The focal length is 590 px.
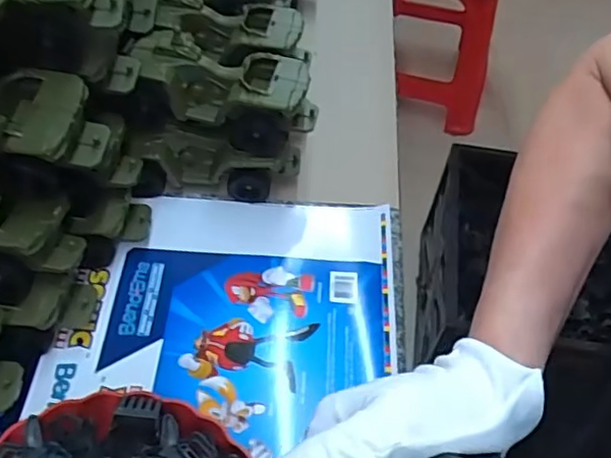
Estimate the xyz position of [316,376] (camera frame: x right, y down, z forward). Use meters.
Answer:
(0.010, 0.132, 0.531)

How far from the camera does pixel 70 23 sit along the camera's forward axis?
1.460 ft

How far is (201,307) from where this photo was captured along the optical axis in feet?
1.856

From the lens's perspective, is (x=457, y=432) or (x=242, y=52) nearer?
(x=457, y=432)

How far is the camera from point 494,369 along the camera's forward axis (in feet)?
0.848

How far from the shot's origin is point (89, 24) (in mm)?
452

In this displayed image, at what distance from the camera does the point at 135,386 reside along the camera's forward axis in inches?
20.23

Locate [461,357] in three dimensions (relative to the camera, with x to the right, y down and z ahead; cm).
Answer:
(7.2, 5.9, 27.3)

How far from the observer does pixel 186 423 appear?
1.508ft

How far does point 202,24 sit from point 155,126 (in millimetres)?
118

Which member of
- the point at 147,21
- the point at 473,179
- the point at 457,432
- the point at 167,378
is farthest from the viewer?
the point at 473,179

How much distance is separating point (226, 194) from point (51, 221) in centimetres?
21.0

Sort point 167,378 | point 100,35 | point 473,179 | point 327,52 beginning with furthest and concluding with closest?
point 327,52 → point 473,179 → point 167,378 → point 100,35

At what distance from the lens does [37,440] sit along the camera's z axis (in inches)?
17.47

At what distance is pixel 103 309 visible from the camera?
561mm

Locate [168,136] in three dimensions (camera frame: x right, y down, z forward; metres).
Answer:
(-0.139, -0.094, 0.602)

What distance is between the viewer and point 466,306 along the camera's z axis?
115.9 cm

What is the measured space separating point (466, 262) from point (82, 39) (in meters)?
0.929

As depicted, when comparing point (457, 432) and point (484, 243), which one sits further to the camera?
point (484, 243)

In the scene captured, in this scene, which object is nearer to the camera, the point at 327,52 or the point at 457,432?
the point at 457,432

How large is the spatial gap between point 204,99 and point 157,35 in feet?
0.242

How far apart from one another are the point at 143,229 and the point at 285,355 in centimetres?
18.5

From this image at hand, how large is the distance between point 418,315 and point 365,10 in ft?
2.321
